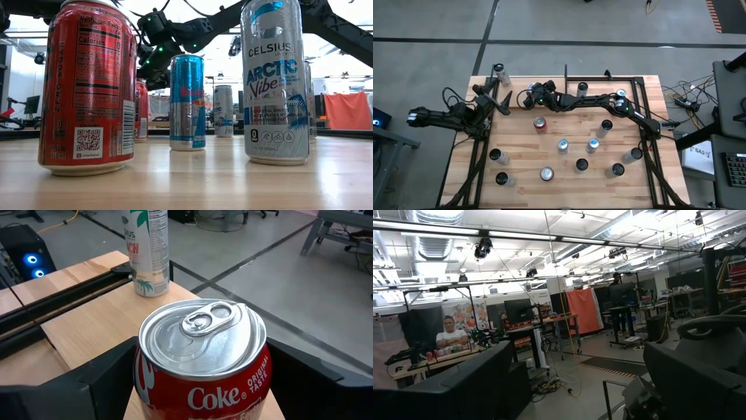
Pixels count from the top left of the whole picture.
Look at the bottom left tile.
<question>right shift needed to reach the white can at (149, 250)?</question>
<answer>No.</answer>
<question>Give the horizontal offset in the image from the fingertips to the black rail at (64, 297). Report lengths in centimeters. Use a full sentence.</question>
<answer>Measured left/right from the fingertips, the black rail at (64, 297) sits 22.6 centimeters left.</answer>
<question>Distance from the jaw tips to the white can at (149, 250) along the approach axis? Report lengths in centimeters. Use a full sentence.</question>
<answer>The forward distance from the fingertips along the gripper's pointing direction to the white can at (149, 250) is 15.7 centimeters.</answer>
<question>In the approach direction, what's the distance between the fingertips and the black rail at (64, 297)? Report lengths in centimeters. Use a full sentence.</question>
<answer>Counting only the direction the gripper points, the black rail at (64, 297) is ahead of the jaw tips by 22.8 centimeters.</answer>
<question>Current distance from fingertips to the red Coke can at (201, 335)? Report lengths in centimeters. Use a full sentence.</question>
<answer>From the end effector fingertips to the red Coke can at (201, 335) it is 2.9 centimeters.</answer>
